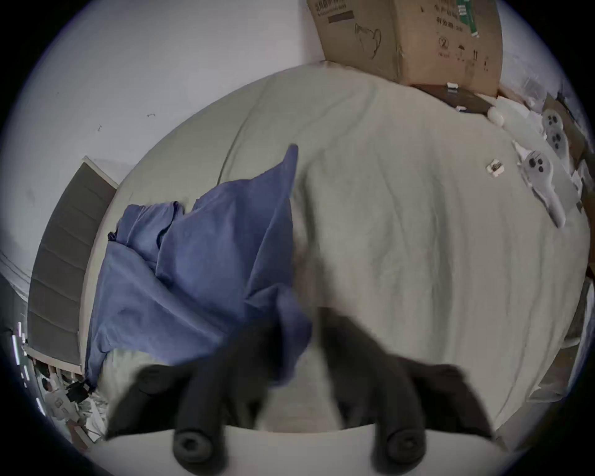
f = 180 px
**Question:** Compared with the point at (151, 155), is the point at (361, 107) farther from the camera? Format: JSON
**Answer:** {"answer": false}

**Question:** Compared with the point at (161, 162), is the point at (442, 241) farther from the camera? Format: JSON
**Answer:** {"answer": false}

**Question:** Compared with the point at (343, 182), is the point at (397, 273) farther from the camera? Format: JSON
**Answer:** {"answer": false}

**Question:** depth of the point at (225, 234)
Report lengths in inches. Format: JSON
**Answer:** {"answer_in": 6.4}

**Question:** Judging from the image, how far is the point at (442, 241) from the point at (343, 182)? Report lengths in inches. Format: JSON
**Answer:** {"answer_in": 4.5}

